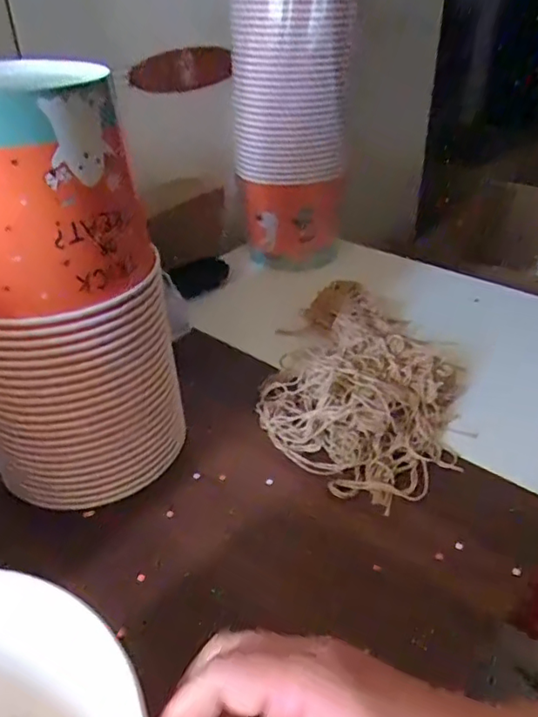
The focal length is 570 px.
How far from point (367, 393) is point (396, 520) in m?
0.112

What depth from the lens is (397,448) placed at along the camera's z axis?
49.6cm

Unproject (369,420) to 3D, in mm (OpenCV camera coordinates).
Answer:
(86, 53, 486)

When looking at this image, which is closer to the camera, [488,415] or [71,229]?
[71,229]

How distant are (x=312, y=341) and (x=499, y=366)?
36.1cm

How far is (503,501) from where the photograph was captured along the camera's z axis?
0.469 meters

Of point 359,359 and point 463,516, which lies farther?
point 359,359

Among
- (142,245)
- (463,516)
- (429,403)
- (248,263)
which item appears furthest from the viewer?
(248,263)

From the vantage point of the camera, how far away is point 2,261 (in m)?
0.348

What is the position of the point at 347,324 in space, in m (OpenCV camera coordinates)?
(0.087, -0.038, 0.627)

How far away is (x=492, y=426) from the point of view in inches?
35.57

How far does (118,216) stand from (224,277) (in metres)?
0.465

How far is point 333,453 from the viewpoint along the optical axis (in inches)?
19.52

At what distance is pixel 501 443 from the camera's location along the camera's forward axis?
91.9 centimetres

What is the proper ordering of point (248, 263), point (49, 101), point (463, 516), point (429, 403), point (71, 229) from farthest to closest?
point (248, 263)
point (429, 403)
point (463, 516)
point (71, 229)
point (49, 101)

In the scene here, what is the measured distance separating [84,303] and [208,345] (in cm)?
24.7

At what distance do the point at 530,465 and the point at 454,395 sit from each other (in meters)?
0.444

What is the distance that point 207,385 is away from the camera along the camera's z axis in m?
0.568

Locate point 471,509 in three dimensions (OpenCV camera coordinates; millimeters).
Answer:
(166, 124, 465)

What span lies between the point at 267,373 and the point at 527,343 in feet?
1.387

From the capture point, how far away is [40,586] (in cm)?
24.1

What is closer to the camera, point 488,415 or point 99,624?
point 99,624

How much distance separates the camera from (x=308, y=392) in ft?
1.820
